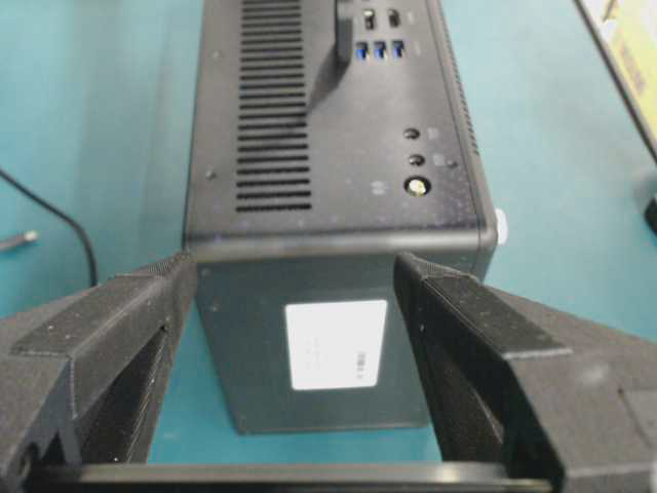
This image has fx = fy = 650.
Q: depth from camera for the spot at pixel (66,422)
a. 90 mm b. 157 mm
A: a
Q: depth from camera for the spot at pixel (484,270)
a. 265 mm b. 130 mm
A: a
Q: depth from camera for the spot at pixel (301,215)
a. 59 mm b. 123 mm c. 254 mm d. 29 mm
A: c
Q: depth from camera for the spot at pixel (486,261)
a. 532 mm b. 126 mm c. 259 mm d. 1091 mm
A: c
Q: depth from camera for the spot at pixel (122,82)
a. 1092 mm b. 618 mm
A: b
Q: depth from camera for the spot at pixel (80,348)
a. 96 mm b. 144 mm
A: a
